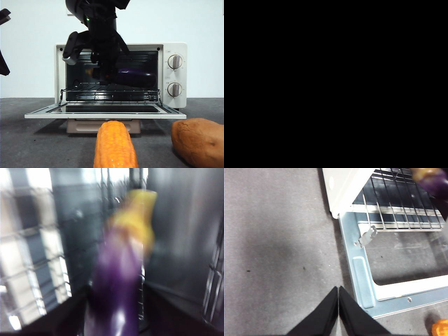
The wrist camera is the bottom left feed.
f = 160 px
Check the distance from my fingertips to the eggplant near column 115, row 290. 22 millimetres.
